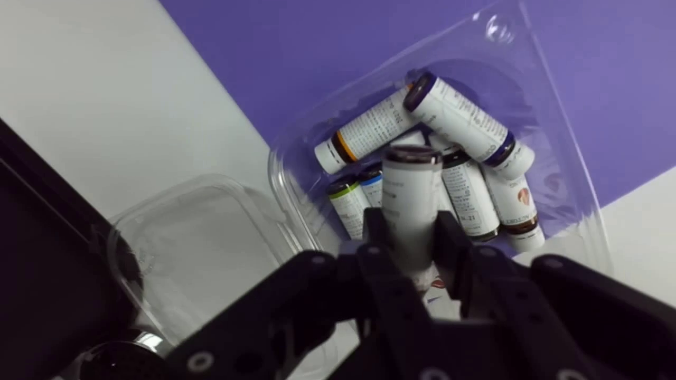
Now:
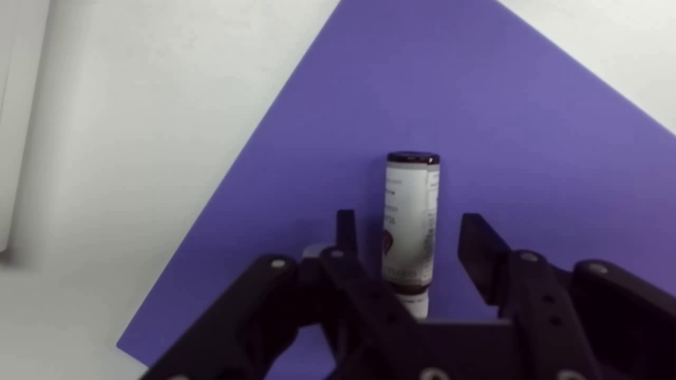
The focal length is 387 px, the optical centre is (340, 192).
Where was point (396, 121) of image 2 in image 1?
out of view
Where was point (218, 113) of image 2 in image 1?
out of view
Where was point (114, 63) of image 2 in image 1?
out of view
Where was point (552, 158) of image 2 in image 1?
out of view
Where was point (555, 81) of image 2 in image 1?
out of view
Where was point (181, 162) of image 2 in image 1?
out of view
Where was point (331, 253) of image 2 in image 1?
on the gripper
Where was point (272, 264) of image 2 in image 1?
on the gripper
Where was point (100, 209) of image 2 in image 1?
out of view
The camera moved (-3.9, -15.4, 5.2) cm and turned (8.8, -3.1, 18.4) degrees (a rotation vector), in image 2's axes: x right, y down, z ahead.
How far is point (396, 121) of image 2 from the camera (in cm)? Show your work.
Same point in image 1: out of view, so can't triangulate
Depth ≈ 18.6 cm
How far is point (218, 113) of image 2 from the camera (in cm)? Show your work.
Same point in image 1: out of view, so can't triangulate
Depth ≈ 19.2 cm
